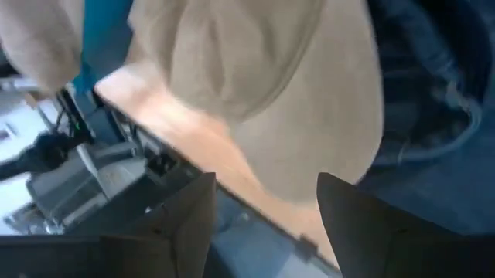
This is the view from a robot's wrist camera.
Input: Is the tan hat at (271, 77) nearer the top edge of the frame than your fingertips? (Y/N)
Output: Y
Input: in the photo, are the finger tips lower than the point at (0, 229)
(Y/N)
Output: N
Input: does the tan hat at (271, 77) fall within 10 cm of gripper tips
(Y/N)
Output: Y
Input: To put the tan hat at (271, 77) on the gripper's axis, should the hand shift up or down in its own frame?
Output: up
